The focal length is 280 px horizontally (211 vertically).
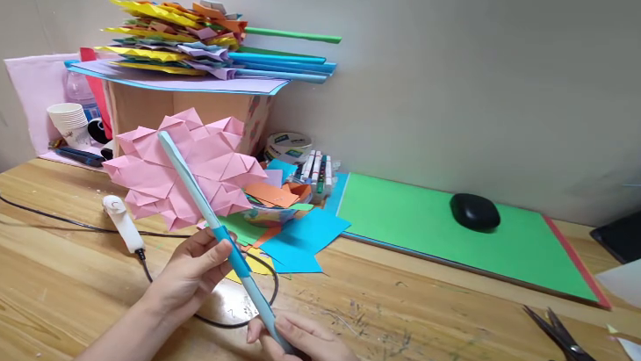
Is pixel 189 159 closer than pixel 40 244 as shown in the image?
Yes

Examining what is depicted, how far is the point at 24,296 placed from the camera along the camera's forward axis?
21.6 cm

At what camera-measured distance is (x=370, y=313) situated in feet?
1.21

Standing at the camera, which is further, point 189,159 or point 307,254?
point 307,254

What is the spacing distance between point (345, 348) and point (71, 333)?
0.27 meters

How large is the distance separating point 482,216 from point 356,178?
19.1 cm

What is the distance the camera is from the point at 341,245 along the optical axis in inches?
17.83

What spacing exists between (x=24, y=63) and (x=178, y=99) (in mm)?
286

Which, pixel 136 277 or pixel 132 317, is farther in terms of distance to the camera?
pixel 136 277

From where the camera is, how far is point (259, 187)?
1.390 feet

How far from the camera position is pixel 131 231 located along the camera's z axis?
12.15 inches

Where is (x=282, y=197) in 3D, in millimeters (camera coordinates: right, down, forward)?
(-51, 31, 405)

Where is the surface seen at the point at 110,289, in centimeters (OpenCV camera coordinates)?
(-24.0, 17.8, 26.4)

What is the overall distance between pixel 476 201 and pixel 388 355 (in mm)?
359

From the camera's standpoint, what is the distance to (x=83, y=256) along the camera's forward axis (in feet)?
0.92

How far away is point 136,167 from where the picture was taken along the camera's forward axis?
211mm

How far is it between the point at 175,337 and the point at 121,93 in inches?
17.91

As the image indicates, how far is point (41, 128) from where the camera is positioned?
414 mm

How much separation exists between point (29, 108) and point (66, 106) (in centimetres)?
6.8

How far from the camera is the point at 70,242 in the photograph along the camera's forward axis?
0.960ft

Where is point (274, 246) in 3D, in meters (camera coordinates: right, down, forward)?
(-0.061, 0.127, 0.405)
